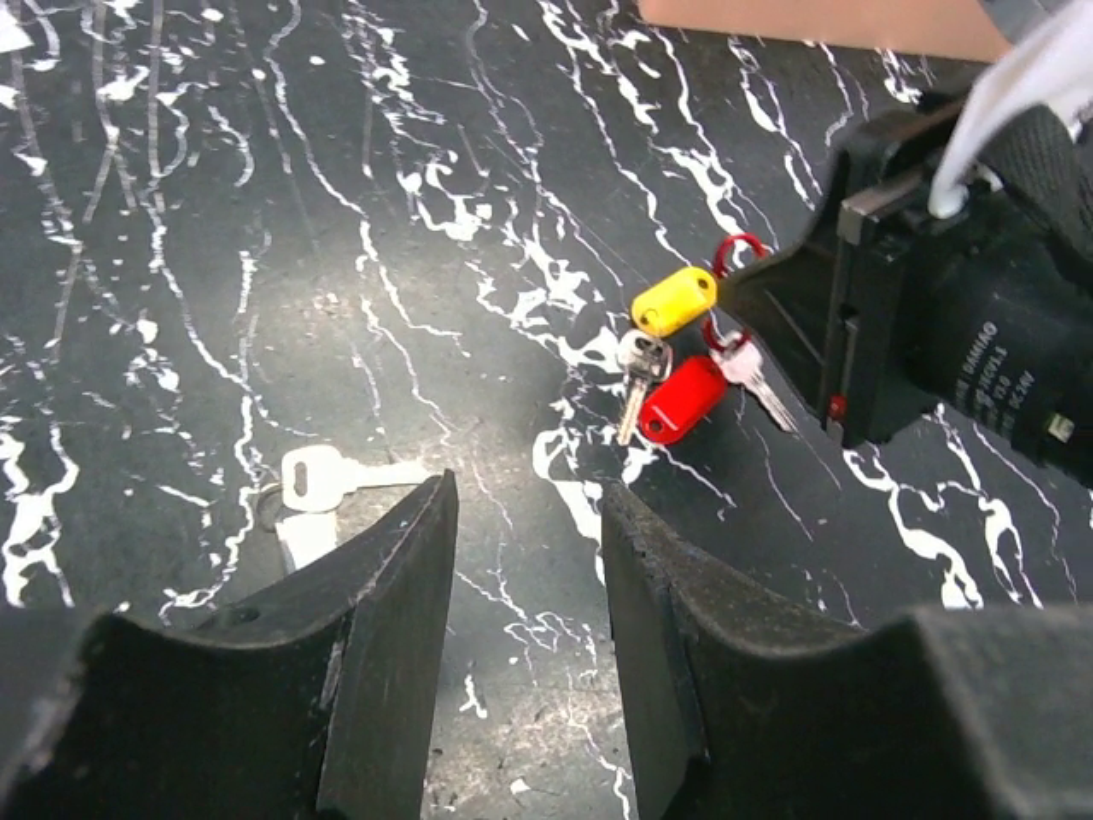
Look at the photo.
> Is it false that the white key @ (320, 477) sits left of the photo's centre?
no
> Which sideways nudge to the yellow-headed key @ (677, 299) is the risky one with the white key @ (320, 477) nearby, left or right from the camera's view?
left
